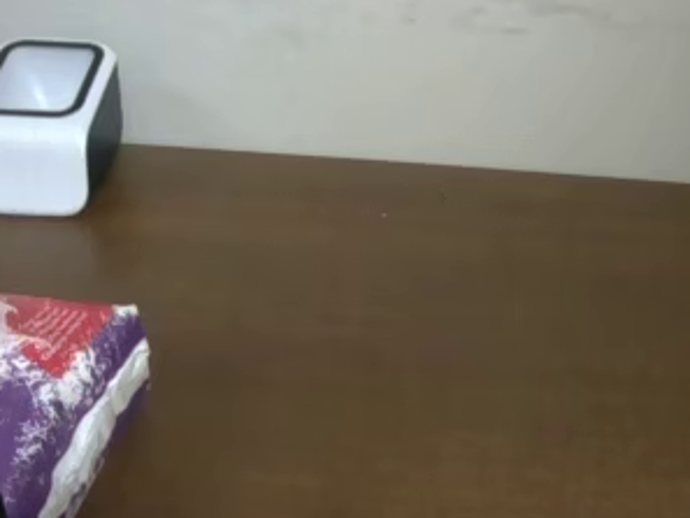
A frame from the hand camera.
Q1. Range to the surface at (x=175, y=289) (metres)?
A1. 0.449 m

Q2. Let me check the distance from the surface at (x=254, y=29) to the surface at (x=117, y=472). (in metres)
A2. 0.375 m

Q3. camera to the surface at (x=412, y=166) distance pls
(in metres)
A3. 0.623 m

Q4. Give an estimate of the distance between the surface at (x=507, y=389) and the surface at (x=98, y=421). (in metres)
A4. 0.195 m

